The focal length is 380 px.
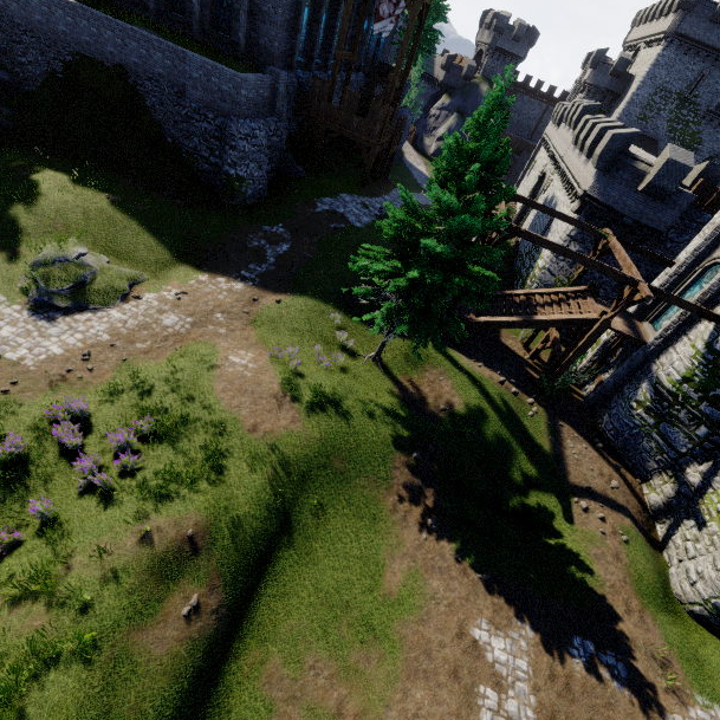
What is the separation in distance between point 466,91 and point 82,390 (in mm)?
63178

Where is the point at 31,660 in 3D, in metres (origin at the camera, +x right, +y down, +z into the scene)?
(-6.33, 5.79, 7.23)

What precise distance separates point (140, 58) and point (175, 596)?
2627 centimetres

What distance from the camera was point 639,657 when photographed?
37.2 feet

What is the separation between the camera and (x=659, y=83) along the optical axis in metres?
42.5

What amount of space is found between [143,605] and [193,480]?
304cm

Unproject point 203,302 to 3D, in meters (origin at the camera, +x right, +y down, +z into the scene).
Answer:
(-7.35, -2.71, 17.87)

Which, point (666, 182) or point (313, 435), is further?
point (666, 182)

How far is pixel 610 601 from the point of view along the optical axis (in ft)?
41.1

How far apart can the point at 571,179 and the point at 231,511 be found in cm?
3055

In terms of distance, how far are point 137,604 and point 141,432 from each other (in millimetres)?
4980

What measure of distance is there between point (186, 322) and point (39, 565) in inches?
415

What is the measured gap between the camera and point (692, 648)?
12.1 meters

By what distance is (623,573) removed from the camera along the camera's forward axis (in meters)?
13.3

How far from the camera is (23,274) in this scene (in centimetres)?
1617

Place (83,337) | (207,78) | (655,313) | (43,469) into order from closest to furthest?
(43,469) → (83,337) → (655,313) → (207,78)

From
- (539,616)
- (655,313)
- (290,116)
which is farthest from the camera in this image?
(290,116)

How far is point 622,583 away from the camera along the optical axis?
13047 millimetres

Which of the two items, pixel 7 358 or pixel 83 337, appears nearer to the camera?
pixel 7 358

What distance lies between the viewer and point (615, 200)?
21.8m

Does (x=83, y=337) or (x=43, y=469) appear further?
(x=83, y=337)

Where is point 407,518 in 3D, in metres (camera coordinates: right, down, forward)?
(1.64, 5.50, 13.03)

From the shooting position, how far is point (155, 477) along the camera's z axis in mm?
10439
